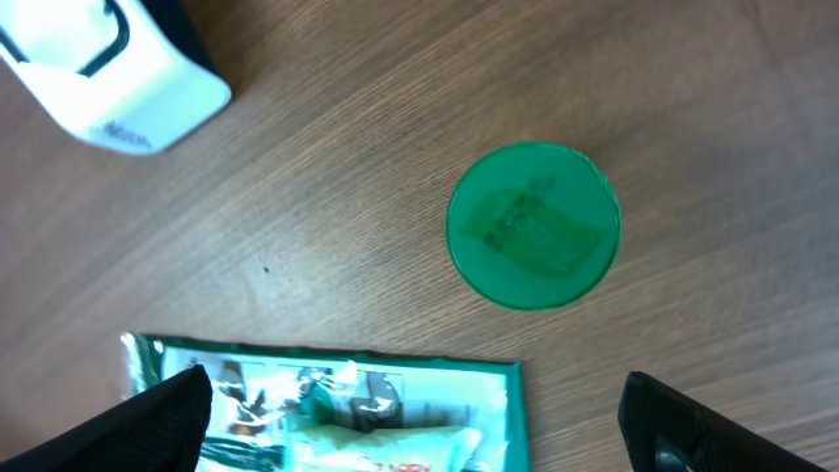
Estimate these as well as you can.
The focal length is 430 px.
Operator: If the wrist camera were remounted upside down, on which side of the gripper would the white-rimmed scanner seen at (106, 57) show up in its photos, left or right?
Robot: Right
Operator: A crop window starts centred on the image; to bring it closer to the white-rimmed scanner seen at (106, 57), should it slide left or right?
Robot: Left
